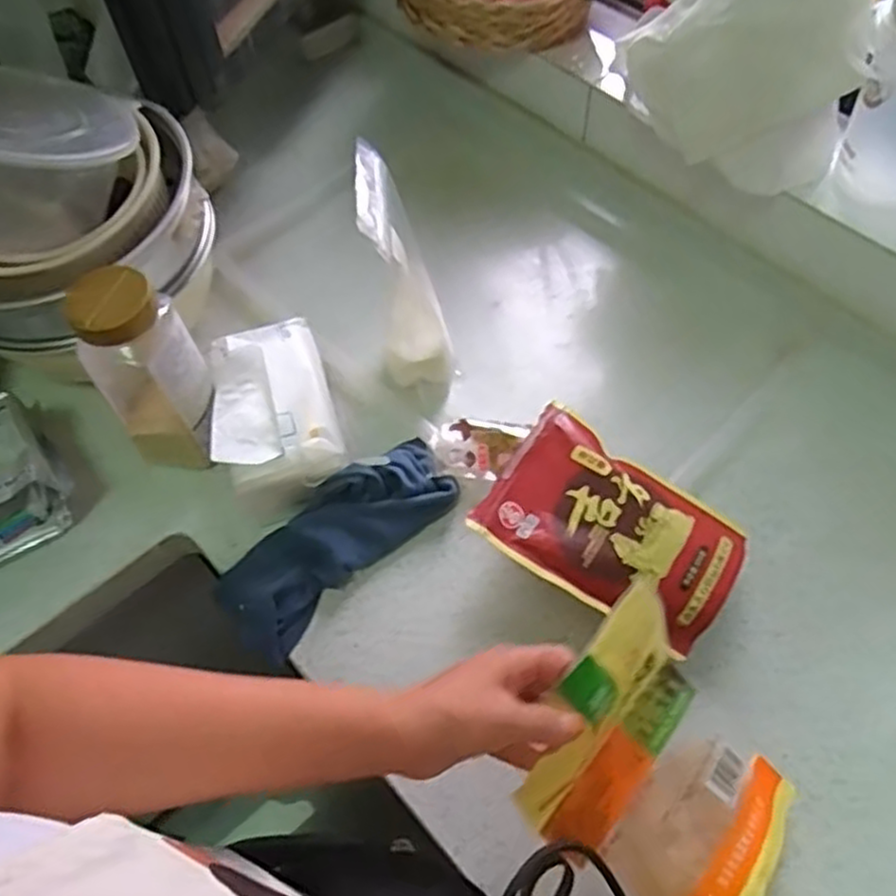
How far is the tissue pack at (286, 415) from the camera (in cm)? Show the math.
Endpoints: (284, 321), (285, 488)
Physical size ≈ 14.3 cm
Size in pixels = √((285 - 284)² + (488 - 321)²) = 167 px
Focal length ≈ 750 px
Depth = focal length × physical size / size in pixels = 750 × 14.3 / 167 = 64.2 cm
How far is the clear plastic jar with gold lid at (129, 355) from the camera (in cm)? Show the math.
Endpoints: (88, 273), (206, 468)
Physical size ≈ 19.1 cm
Size in pixels = √((206 - 88)² + (468 - 273)²) = 228 px
Depth = focal length × physical size / size in pixels = 750 × 19.1 / 228 = 62.8 cm
